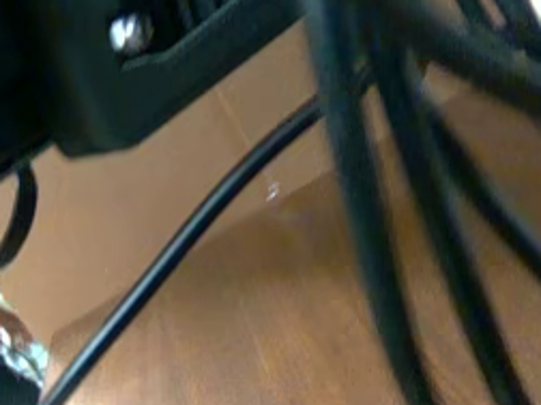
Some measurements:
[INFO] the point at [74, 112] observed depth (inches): 5.1
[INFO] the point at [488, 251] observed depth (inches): 25.2
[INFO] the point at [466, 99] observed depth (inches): 38.0
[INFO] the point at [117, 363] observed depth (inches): 31.7
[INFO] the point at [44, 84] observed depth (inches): 5.1
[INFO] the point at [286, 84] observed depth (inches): 36.8
